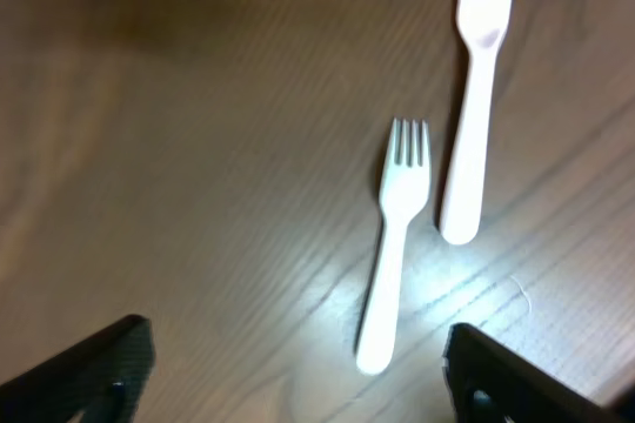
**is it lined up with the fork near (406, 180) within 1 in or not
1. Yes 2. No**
2

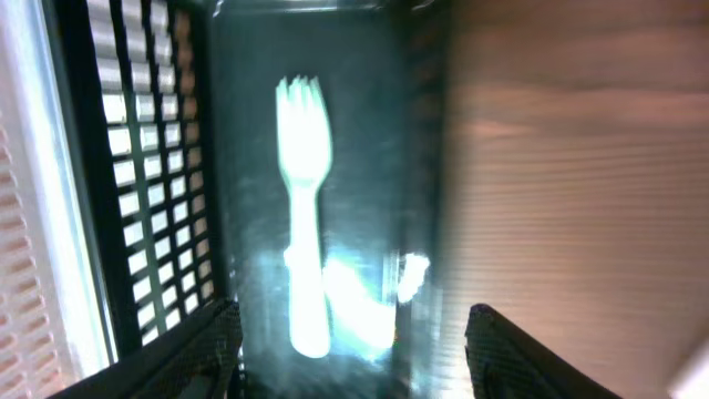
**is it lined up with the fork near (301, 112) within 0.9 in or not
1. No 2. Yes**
1

